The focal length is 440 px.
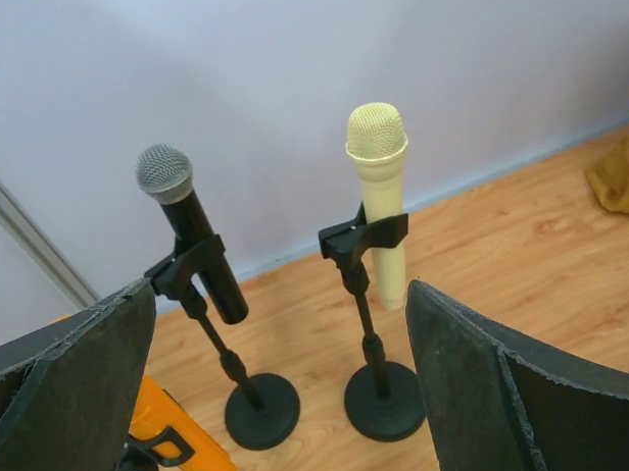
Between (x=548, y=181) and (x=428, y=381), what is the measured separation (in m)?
0.820

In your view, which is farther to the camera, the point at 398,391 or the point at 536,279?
the point at 536,279

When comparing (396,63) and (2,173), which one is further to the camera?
(396,63)

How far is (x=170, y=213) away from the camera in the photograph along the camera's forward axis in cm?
40.4

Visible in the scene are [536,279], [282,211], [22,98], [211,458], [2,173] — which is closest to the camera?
[211,458]

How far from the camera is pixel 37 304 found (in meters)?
0.692

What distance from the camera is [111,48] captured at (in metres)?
0.551

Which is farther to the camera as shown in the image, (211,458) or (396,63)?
(396,63)

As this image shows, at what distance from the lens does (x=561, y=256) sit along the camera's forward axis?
709 millimetres

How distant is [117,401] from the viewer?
11.1 cm

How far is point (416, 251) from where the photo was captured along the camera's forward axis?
780mm

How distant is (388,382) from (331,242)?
10.57 inches

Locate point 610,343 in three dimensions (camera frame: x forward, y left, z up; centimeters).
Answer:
(59.5, -38.2, -14.0)

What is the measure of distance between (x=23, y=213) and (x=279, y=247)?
42.9cm

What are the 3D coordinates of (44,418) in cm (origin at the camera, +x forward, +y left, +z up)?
(7.6, 4.9, -3.3)

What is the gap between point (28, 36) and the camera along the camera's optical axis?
51.3 centimetres

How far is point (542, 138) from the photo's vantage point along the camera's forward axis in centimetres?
88.3

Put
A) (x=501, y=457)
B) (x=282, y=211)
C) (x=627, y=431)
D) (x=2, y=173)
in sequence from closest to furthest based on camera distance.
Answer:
(x=627, y=431), (x=501, y=457), (x=2, y=173), (x=282, y=211)

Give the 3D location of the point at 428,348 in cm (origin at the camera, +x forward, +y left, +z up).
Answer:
(12.7, -3.2, -3.2)

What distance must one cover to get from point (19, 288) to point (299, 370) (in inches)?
18.14

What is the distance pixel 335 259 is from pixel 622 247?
543 millimetres

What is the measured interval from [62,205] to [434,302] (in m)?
0.680

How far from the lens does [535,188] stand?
2.715ft
